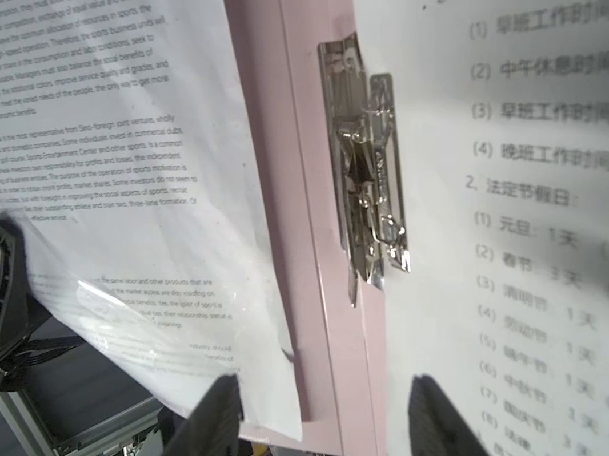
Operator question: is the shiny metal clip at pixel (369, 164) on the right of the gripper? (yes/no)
yes
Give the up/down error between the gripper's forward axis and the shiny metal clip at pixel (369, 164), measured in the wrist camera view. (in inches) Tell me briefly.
Target offset 1.0 inches up.
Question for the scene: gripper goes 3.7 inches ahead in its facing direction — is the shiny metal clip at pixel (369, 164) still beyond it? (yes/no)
no
